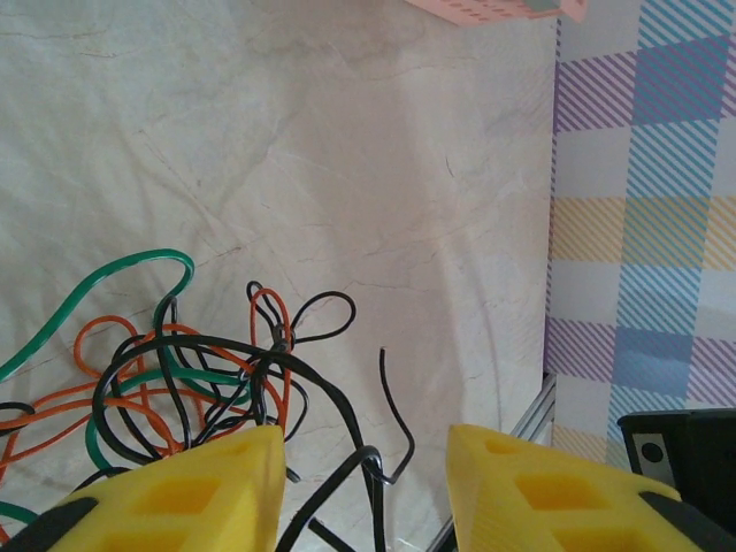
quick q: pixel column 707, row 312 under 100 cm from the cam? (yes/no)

yes

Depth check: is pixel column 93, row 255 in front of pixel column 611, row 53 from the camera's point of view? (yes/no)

yes

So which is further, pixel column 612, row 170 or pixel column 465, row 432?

pixel column 612, row 170

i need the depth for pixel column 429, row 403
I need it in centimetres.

about 34.8 cm

